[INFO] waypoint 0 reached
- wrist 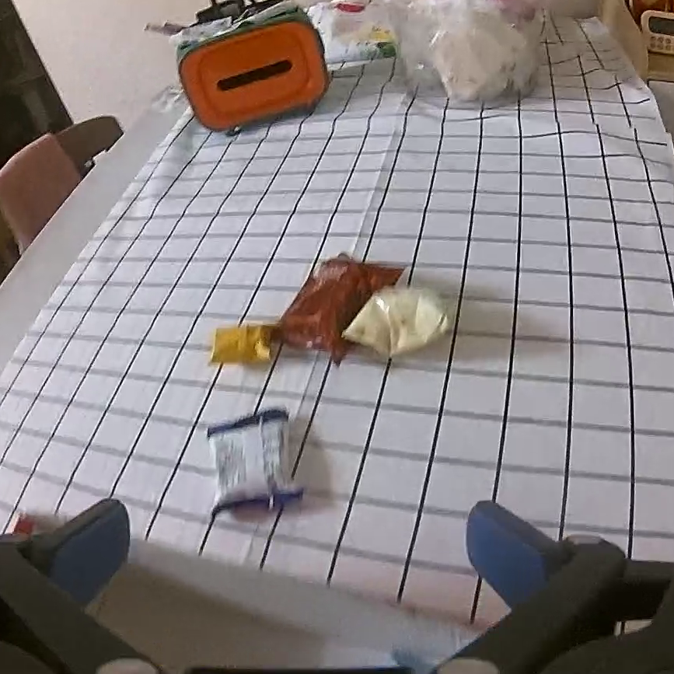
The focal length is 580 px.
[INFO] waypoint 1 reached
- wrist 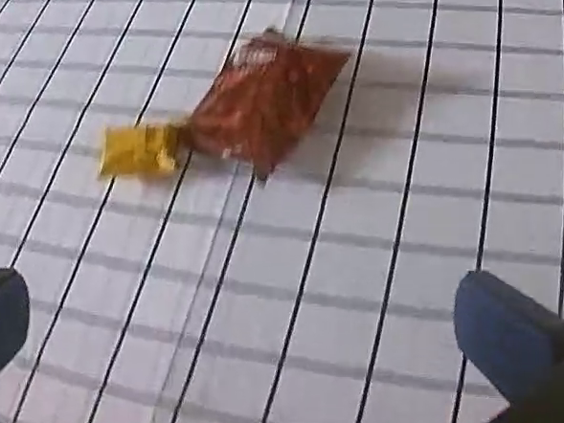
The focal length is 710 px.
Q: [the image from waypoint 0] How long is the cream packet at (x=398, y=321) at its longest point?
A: 7.6 centimeters.
